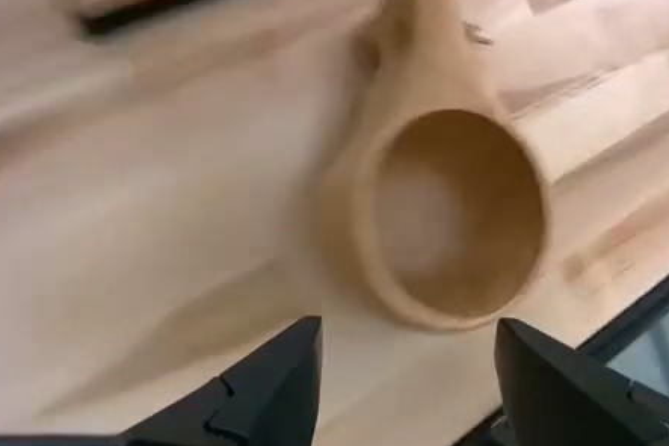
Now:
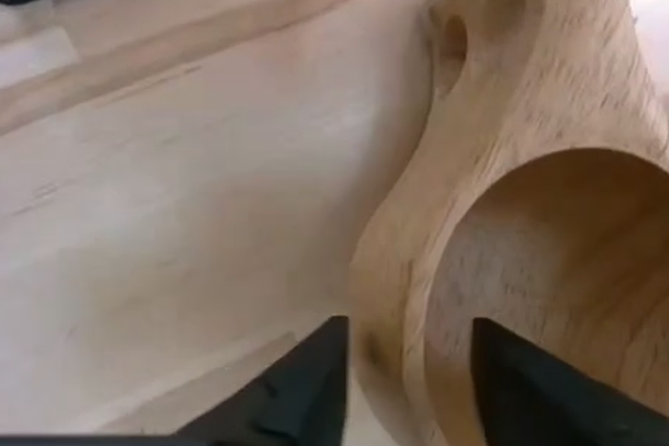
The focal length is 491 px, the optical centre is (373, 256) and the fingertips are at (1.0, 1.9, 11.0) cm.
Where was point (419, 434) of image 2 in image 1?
[378, 298]
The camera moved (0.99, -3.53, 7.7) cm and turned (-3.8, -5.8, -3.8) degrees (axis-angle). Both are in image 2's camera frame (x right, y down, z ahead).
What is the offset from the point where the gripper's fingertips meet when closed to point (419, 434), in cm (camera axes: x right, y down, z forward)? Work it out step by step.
In image 1: (378, 298)
Lens distortion: small
Corrected for the turn = (378, 298) rotated by (3.8, 5.8, 3.8) degrees = (426, 267)
Parallax in y = 267 - 434 = -167 px
Pixels from centre = 267 - 256 = 11 px
Depth = (focal length * move down - pixels from centre * move ahead) / parallax = (491 * (-3.53) - 11 * 7.7) / (-167) = (-1733.23 - 84.7) / (-167) = -1817.93 / (-167) = 10.9 cm
Right of the camera = (x - centre x) * depth / focal length = (419 - 373) * 10.9 / 491 = 1.0 cm
Down from the camera = (y - centre y) * depth / focal length = (434 - 256) * 10.9 / 491 = 4.0 cm
Offset = (right, down, depth) - fingertips = (1.0, 4.0, 10.9) - (1.0, 1.9, 11.0) = (0.0, 2.1, -0.1) cm
Between the fingers? no
